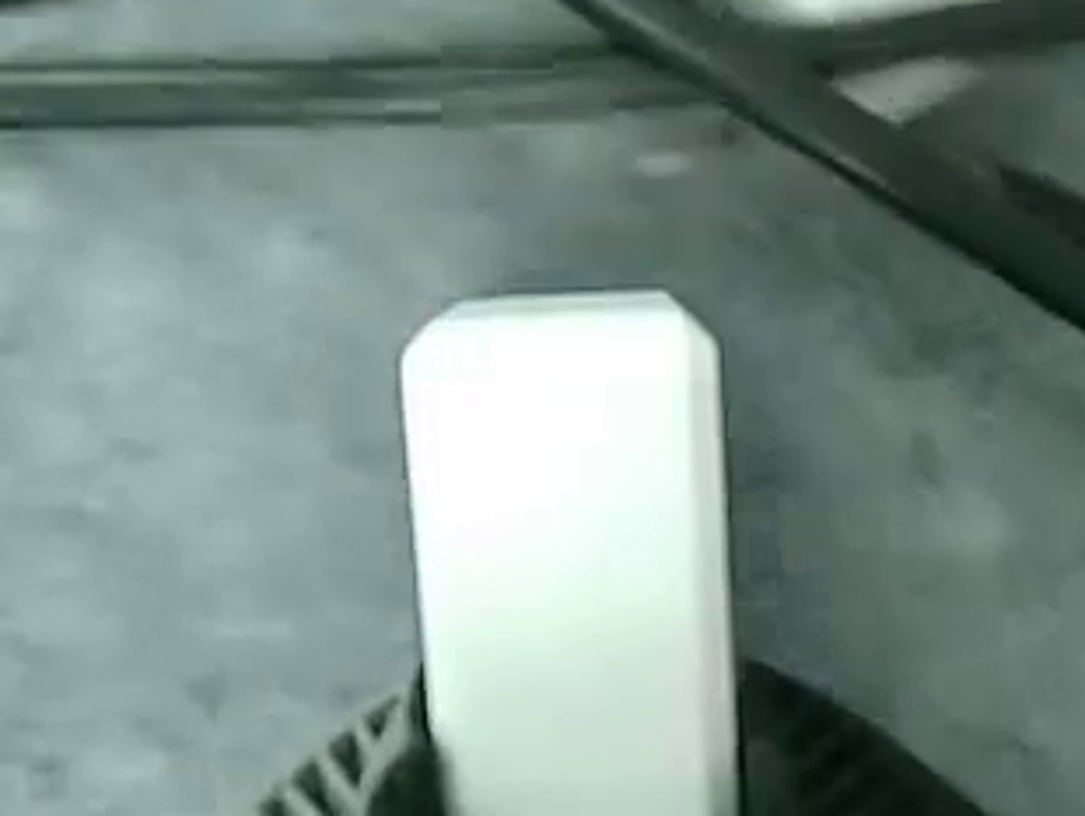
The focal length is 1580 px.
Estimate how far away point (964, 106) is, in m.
0.140
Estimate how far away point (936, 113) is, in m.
0.139
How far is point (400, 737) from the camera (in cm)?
11.2
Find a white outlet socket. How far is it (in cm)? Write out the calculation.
Position in the image: (558, 509)
Edge pixels: (423, 682), (734, 665)
Apparent size = √((734 − 423)² + (682 − 665)²) = 311 px
Physical size ≈ 2.2 cm
Depth = focal length × physical size / apparent size = 1580 × 2.2 / 311 = 11.2 cm
